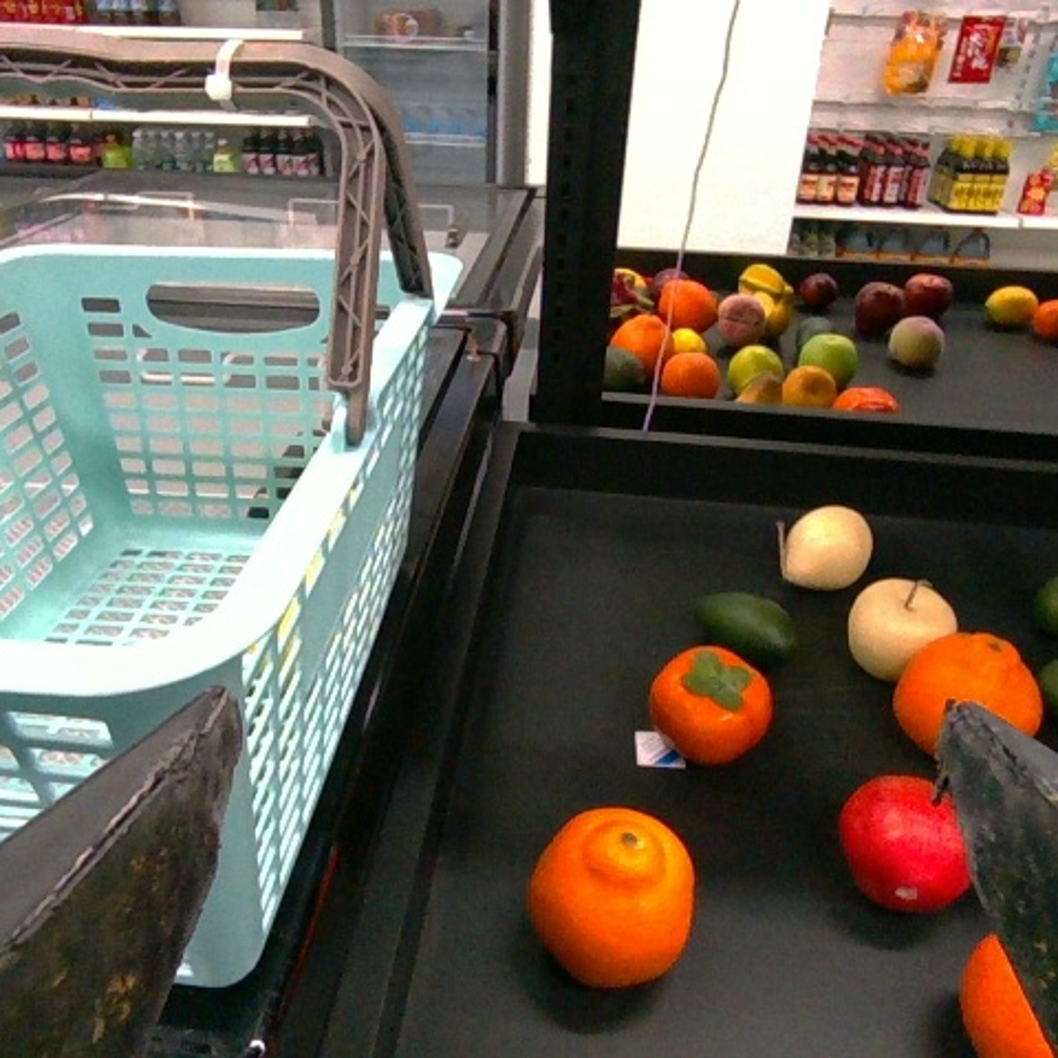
Jaw opening for the knobbed orange, in centimetres? A rough figure will do. 9 cm
Of the knobbed orange and the lemon, which one is farther from the camera? the lemon
